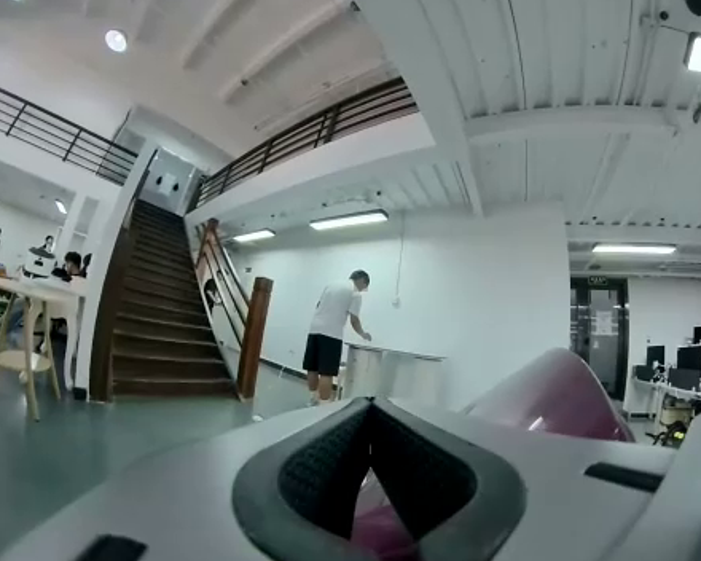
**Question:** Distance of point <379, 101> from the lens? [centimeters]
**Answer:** 242.3 cm

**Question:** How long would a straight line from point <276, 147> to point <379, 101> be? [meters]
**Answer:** 1.859 m

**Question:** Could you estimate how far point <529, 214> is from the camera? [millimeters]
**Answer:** 2252 mm

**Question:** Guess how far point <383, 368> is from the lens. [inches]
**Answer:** 111.1 in

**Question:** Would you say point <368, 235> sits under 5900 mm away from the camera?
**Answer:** Yes

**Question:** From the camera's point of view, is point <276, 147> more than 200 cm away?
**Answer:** Yes

